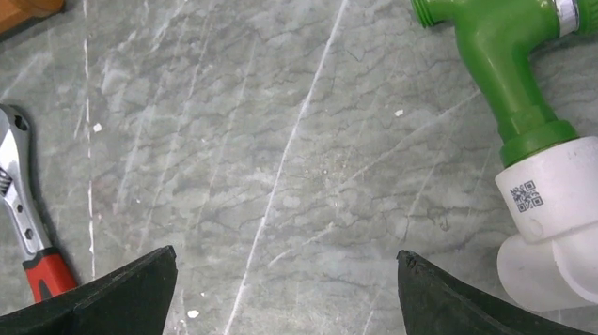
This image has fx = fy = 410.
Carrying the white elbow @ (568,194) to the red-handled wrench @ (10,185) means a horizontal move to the left in the frame.
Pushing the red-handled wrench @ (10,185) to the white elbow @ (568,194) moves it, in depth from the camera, closer
